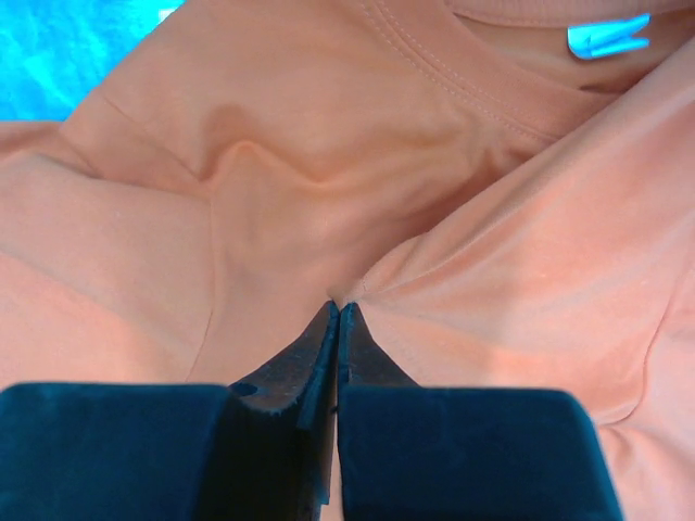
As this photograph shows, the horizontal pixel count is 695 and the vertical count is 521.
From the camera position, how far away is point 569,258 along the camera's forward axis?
0.19 meters

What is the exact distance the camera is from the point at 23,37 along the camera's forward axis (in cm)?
15.9

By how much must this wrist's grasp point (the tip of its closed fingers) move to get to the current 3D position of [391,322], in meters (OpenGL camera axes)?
(0.021, -0.011, -0.046)

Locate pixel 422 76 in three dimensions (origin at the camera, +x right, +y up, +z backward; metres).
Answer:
(0.027, 0.073, -0.171)

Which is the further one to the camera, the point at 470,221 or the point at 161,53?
the point at 470,221

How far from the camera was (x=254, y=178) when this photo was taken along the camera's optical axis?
0.18 metres

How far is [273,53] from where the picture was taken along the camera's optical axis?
16.2 cm

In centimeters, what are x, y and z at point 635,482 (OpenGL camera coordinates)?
(15.6, -12.5, -23.5)

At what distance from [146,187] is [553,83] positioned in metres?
0.17

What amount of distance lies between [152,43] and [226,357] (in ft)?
0.43

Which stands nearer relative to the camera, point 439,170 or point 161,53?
point 161,53

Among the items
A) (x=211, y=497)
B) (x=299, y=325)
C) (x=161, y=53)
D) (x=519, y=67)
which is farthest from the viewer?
(x=299, y=325)

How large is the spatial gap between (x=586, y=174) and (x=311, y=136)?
115mm

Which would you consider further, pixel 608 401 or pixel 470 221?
pixel 608 401

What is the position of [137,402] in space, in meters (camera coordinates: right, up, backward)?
(-0.017, -0.011, -0.033)

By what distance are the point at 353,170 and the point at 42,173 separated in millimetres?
116

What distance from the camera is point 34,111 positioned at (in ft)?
0.54

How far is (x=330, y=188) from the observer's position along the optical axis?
18.2 centimetres

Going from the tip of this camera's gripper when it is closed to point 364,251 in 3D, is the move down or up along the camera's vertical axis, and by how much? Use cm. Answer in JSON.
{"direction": "up", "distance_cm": 2.2}

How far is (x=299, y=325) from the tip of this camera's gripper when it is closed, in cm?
5.6

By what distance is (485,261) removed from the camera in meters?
0.19

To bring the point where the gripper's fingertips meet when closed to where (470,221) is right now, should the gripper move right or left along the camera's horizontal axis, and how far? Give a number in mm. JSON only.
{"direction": "right", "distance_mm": 54}

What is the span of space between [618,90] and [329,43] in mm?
125

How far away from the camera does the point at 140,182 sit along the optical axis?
169 millimetres

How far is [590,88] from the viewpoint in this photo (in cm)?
18.0

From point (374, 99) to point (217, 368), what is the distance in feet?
0.45

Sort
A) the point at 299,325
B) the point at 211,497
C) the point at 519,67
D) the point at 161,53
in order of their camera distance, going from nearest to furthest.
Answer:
the point at 211,497, the point at 161,53, the point at 519,67, the point at 299,325
